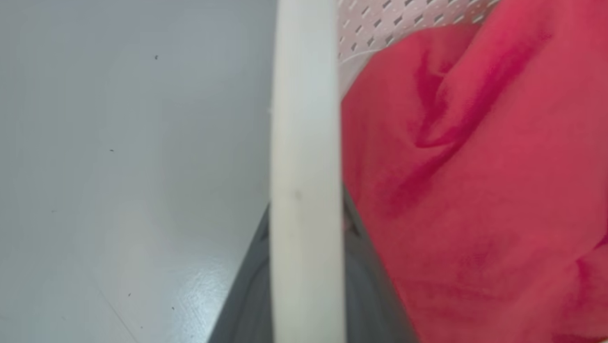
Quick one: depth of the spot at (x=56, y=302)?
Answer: approximately 0.209 metres
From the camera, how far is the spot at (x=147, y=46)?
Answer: approximately 0.213 metres
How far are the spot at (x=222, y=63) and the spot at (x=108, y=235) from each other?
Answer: approximately 0.128 metres
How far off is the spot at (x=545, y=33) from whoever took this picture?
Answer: approximately 0.133 metres
